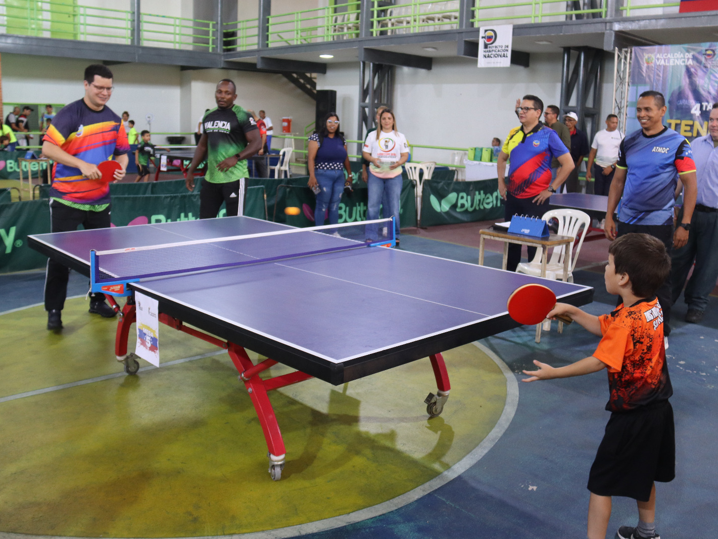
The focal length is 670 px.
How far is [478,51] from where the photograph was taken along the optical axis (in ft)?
45.2

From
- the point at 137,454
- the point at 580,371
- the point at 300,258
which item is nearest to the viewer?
the point at 580,371

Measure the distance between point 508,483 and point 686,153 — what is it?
110 inches

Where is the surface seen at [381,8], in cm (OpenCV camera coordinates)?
(54, -615, 1579)

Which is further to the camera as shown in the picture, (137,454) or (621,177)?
(621,177)

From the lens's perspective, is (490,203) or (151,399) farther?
(490,203)

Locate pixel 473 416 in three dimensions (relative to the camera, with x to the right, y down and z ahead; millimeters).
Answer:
(644, 831, 3776)

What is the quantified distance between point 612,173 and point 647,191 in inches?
243

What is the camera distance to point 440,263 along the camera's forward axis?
3759 millimetres

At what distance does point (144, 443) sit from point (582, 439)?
2.24 metres

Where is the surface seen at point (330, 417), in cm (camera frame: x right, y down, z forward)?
(-16, 83, 372)

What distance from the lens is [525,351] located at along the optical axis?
4.95 metres

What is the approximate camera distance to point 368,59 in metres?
16.6

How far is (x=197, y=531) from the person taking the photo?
2.59 m

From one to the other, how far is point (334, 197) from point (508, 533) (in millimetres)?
6432

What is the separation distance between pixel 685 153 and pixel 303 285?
2964 millimetres

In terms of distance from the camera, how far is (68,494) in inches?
110

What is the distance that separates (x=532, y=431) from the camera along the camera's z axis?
3588mm

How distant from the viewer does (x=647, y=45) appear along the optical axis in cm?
1247

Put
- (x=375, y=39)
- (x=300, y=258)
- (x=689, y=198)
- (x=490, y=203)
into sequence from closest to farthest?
1. (x=300, y=258)
2. (x=689, y=198)
3. (x=490, y=203)
4. (x=375, y=39)

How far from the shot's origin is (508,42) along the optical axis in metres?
12.9

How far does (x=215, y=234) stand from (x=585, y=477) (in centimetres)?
273

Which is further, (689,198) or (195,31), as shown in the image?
(195,31)
